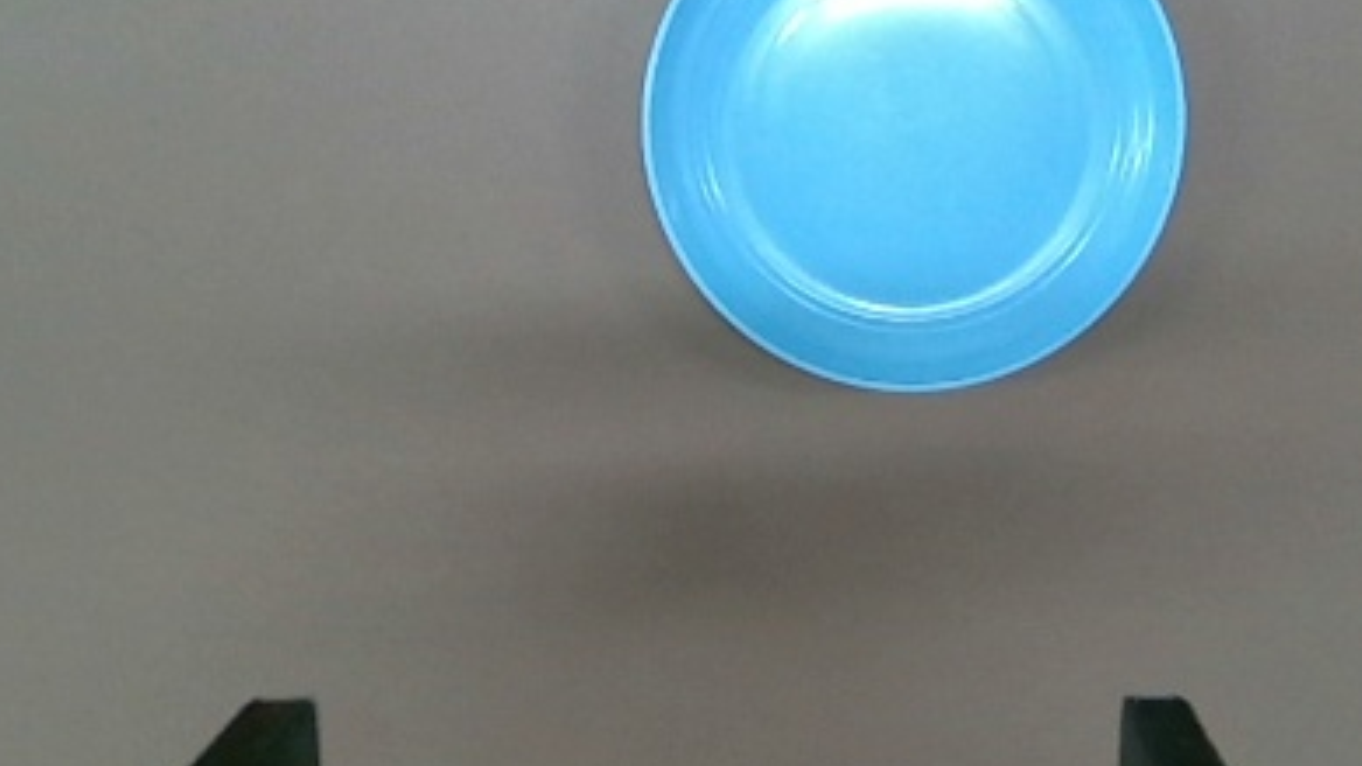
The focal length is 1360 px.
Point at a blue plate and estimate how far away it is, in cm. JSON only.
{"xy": [919, 96], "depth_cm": 50.9}
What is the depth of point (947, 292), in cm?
51.7
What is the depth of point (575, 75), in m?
0.516
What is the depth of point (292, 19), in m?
0.514
